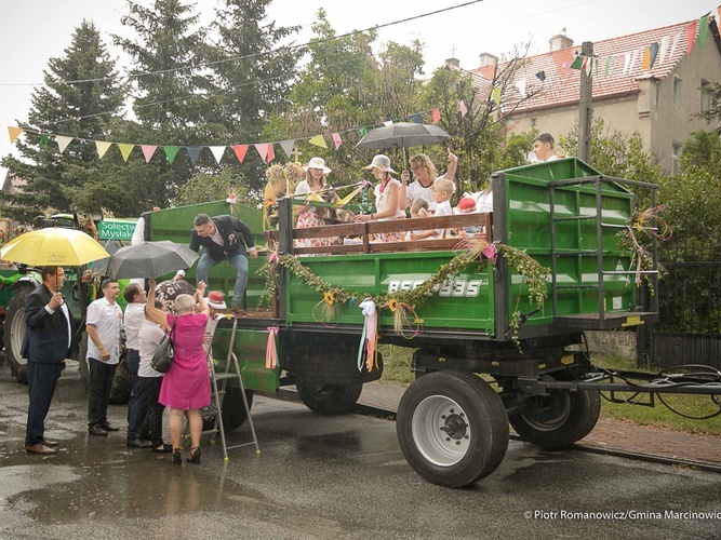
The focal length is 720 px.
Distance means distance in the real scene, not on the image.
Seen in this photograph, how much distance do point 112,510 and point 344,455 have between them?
253cm

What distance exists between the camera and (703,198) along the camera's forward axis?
12.0 metres

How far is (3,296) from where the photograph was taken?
41.6 feet

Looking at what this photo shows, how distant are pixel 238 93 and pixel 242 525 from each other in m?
29.0

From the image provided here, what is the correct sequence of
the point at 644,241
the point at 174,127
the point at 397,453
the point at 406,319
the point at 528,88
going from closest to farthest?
the point at 406,319 < the point at 397,453 < the point at 644,241 < the point at 528,88 < the point at 174,127

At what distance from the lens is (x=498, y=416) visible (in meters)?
5.76

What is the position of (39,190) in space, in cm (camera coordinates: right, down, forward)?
(-1294, -320, 2878)

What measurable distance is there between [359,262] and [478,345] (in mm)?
1328

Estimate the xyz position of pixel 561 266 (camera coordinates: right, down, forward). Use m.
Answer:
(1.74, -0.03, 6.22)

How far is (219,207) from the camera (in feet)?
28.6

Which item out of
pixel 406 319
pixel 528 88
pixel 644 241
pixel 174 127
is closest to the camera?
pixel 406 319

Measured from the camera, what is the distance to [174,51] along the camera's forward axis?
31.7m

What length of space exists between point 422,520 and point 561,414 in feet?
8.39

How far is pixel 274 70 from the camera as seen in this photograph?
3258 cm

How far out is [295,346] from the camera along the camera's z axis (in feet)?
24.8

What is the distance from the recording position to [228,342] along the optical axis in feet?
25.8

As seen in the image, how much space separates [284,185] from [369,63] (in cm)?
1611

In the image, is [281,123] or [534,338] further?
[281,123]

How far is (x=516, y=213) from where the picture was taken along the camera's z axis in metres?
5.73

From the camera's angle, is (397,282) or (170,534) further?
(397,282)

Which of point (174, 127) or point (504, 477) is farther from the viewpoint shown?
point (174, 127)

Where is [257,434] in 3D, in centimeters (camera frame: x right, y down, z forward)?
(-119, 191, 828)

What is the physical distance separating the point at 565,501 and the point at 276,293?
337 cm
